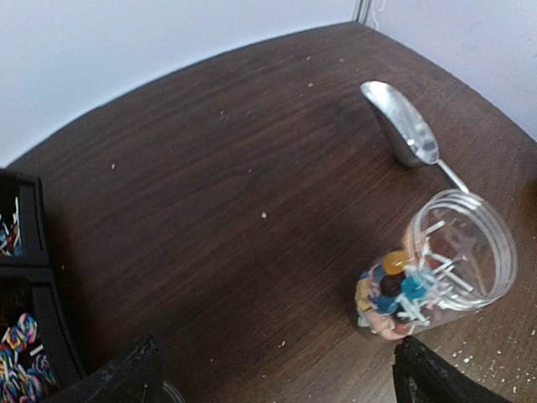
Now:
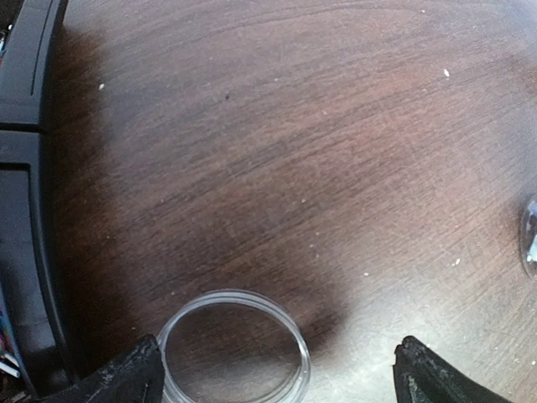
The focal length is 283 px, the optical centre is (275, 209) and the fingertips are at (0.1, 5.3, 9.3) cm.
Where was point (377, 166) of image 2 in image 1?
[211, 295]
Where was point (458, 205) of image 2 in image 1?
[276, 306]
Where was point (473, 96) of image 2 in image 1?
[288, 222]
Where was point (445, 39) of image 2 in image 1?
[265, 187]
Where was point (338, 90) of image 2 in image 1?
[184, 254]
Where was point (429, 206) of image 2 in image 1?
[250, 312]
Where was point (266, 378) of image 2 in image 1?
out of view
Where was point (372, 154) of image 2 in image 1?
[207, 289]
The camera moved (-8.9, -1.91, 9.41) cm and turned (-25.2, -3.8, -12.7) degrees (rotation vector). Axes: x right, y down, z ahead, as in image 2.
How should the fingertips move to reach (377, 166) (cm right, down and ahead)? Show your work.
Same point in image 1: (211, 295)
Lens distortion: too large to triangulate
Depth ≈ 12.9 cm
Right of the camera ≈ 4.9 cm
Down from the camera ≈ -2.1 cm
From the fingertips = (right, down, depth) - fingertips = (4.9, -2.1, 12.9) - (0.1, 5.3, 9.3) = (4.8, -7.4, 3.6) cm
Would closing now pinch that exact spot? no
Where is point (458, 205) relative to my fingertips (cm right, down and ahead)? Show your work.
Same point in image 1: (276, 306)
Lens distortion: too large to triangulate
Depth ≈ 13.1 cm
Right of the camera ≈ 9.9 cm
Down from the camera ≈ -0.3 cm
From the fingertips = (right, down, depth) - fingertips = (9.9, -0.3, 13.1) - (0.1, 5.3, 9.3) = (9.8, -5.6, 3.8) cm
Would closing now pinch that exact spot? no
